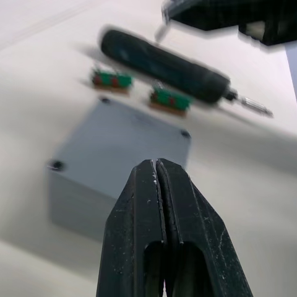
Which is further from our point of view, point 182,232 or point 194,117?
point 194,117

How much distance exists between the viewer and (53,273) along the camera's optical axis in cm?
13.9

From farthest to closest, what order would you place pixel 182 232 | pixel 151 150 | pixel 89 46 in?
pixel 89 46 > pixel 151 150 > pixel 182 232

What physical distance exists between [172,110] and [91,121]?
0.14 m

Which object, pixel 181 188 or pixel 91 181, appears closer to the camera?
pixel 181 188

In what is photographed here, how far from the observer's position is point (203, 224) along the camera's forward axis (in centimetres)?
6.2

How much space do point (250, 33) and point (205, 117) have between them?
128 millimetres

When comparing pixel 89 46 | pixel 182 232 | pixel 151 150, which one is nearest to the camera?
pixel 182 232

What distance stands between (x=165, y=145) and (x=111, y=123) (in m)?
0.04

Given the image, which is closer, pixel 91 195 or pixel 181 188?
pixel 181 188

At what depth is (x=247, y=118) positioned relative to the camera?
13.02 inches

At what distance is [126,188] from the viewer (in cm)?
7.7

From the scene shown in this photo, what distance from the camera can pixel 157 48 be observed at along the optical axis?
0.31m

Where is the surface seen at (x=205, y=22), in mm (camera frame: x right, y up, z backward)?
(39, 86, -168)

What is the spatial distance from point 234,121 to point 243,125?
12mm

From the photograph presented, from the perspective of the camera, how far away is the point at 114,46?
0.987 feet

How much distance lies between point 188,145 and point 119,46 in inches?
7.49

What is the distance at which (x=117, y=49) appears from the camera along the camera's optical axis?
0.989ft

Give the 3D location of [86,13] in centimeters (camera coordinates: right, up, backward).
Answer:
(-10.4, 22.6, -39.8)

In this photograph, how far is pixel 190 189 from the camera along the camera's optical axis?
0.233ft

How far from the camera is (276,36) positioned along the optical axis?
18.3 centimetres

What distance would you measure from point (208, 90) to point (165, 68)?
59mm

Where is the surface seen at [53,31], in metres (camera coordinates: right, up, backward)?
(-0.132, 0.163, -0.329)
